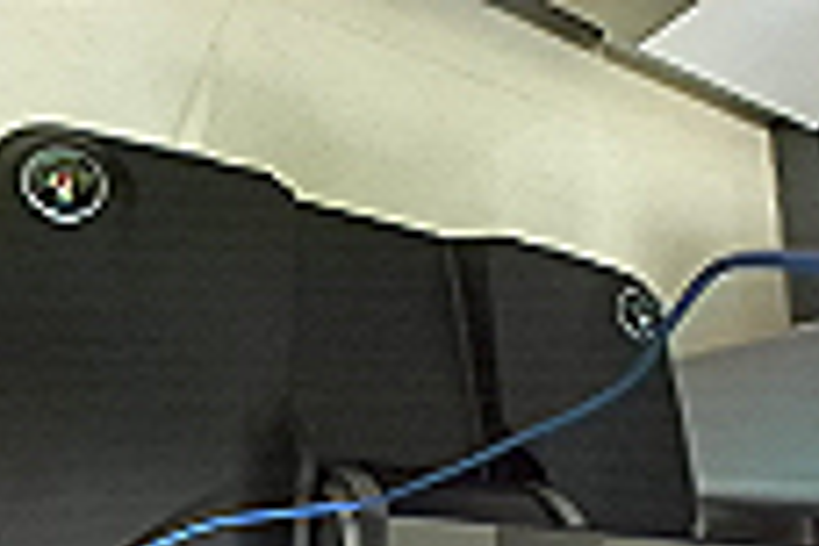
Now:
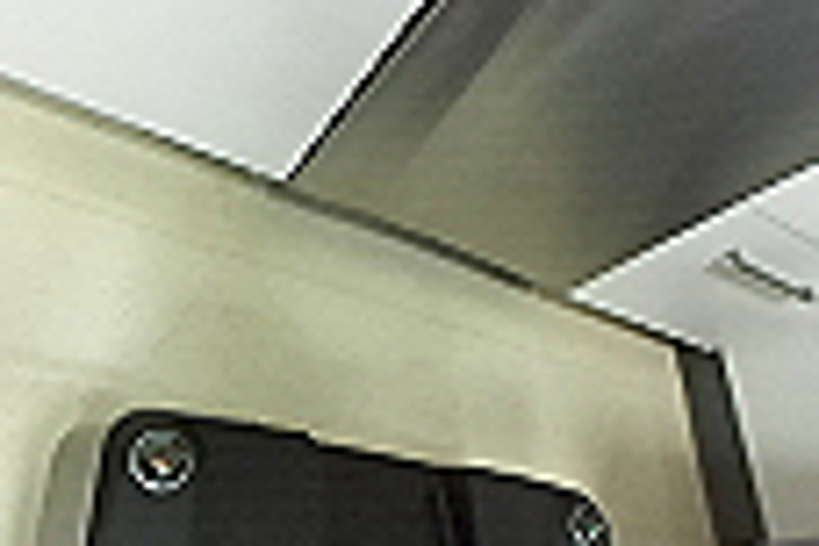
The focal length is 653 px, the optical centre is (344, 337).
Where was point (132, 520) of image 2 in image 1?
[22, 246]
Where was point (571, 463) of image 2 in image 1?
[627, 250]
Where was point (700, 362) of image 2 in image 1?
[801, 143]
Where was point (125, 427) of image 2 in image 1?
[18, 141]
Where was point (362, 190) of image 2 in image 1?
out of view
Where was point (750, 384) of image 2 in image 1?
out of view
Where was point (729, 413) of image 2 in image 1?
out of view
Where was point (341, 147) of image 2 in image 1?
out of view
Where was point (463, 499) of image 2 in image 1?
[476, 262]
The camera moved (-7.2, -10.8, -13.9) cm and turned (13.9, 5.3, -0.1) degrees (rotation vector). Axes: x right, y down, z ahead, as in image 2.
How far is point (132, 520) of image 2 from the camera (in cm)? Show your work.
Same point in image 1: (22, 246)
Lens distortion: small
Corrected for the turn = (22, 246) rotated by (-13.9, -5.3, 0.1) degrees = (-55, 404)
Shift in x = -55 - 132 = -187 px
Pixels from centre = -55 - 344 = -399 px
Depth = (focal length * move right - pixels from centre * move ahead) / shift = (653 * (-7.2) - (-399) * (-13.9)) / (-187) = (-4701.6 - 5546.1) / (-187) = -10247.7 / (-187) = 54.8 cm
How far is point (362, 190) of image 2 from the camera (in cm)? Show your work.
Same point in image 1: out of view, so can't triangulate
Depth ≈ 102.5 cm
